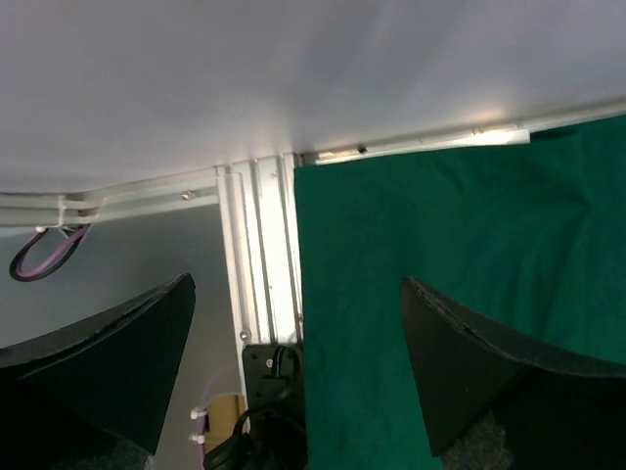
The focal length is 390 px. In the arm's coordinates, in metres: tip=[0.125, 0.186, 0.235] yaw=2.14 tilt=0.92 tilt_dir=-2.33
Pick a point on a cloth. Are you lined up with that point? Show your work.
Cloth: pixel (514, 229)
Spot straight below the gripper: (377, 257)
Offset right in the picture ≈ 0.115 m
Offset up in the picture ≈ 0.027 m
Picture right, in the arm's axes = (cos(yaw), sin(yaw)) = (cos(2.14), sin(2.14)) = (-0.539, 0.842)
Picture up, in the arm's axes = (-sin(yaw), cos(yaw)) = (-0.842, -0.539)
Move = offset right × picture right + offset up × picture up = 0.115 × (-0.539, 0.842) + 0.027 × (-0.842, -0.539) = (-0.085, 0.082) m
Target = tip + move = (0.125, 0.186) + (-0.085, 0.082) = (0.040, 0.268) m
Distance to move = √((-0.085)² + 0.082²) = 0.118 m
Lined up (within 0.02 m)? 0.118 ≥ 0.02, so no
